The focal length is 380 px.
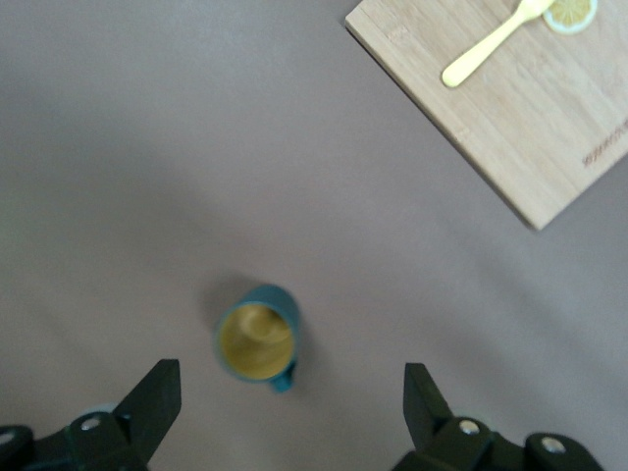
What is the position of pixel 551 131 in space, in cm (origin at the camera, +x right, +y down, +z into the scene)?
(26.6, -12.2, 42.7)

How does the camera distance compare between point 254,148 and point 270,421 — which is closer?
point 254,148

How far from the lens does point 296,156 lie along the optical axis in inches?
17.71

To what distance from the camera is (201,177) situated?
0.455 metres

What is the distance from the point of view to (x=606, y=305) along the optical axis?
0.455 m

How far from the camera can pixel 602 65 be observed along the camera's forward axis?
1.374 feet

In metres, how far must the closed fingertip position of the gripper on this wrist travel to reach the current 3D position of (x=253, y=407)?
0.356

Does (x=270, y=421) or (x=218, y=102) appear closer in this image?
(x=218, y=102)

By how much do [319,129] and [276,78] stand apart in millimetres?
78

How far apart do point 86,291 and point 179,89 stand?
273mm

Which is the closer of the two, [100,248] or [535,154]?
[535,154]

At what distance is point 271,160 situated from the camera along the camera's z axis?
1.480 ft

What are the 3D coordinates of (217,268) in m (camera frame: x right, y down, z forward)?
(-0.122, 0.035, 0.464)

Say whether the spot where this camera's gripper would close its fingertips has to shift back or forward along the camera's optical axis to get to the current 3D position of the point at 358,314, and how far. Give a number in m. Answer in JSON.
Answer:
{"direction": "forward", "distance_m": 0.300}

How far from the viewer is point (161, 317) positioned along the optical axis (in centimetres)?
47.1

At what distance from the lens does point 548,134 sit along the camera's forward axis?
0.428 metres

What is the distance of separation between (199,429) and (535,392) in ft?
1.390

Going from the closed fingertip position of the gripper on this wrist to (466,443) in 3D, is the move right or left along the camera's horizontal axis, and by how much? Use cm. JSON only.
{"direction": "right", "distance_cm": 4.9}

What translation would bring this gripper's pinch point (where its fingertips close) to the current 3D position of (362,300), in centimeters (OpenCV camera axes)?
(6.6, 1.2, 29.9)

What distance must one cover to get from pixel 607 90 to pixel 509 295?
25.4cm

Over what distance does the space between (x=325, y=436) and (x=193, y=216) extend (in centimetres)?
32.1

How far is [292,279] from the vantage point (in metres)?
0.463

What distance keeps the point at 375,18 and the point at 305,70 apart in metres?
0.095

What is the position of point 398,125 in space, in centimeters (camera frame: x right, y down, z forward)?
(9.6, -13.4, 44.3)

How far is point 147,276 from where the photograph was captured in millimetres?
467
